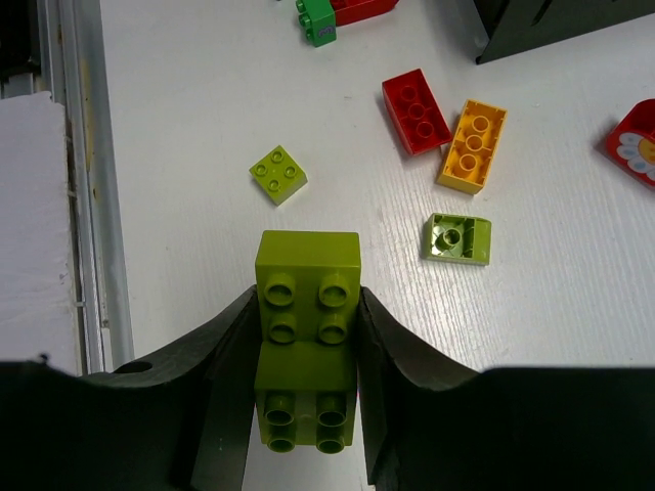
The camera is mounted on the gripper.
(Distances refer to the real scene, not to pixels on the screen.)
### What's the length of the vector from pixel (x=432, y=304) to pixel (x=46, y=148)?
Roughly 0.345 m.

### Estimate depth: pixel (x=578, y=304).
Roughly 0.296 m.

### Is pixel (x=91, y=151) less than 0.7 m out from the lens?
Yes.

